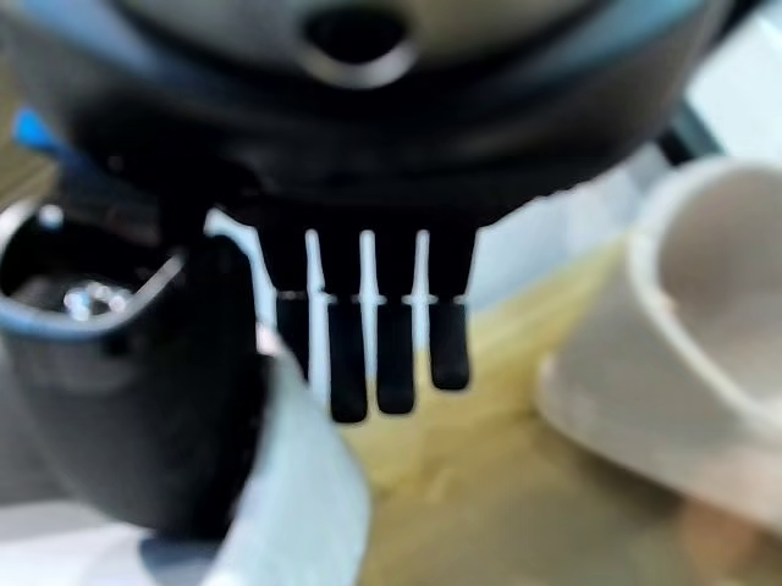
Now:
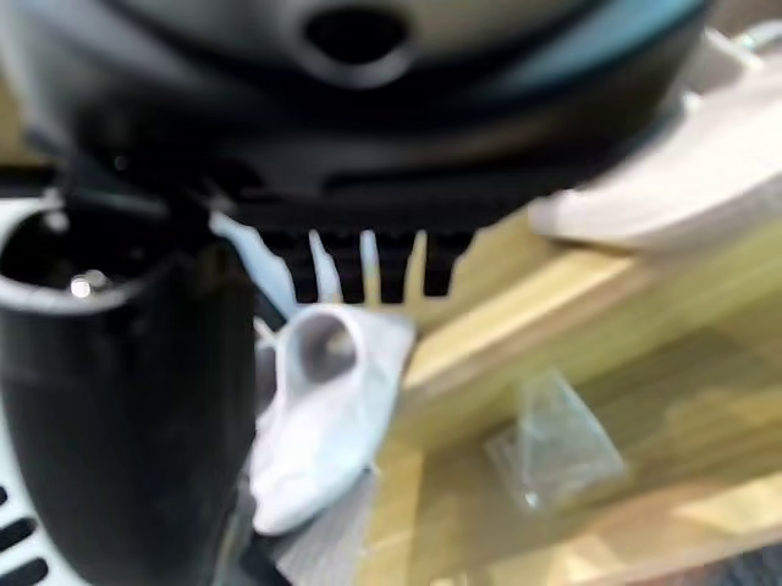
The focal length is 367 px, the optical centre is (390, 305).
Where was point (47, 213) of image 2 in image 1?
moved
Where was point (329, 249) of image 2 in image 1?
on the gripper
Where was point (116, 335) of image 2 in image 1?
on the gripper
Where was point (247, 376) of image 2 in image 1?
on the gripper
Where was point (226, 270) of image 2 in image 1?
on the gripper
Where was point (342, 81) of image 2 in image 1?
on the gripper
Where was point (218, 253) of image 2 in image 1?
on the gripper
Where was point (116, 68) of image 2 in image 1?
on the gripper
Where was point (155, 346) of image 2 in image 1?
on the gripper
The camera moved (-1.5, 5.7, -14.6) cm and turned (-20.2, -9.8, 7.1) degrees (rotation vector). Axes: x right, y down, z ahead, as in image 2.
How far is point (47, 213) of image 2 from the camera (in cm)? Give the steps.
Match in image 1: it moved, so can't triangulate
Estimated depth: about 6.1 cm
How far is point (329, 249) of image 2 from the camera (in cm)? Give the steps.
Match in image 1: it moves with the camera, so can't triangulate
Estimated depth: about 10.3 cm
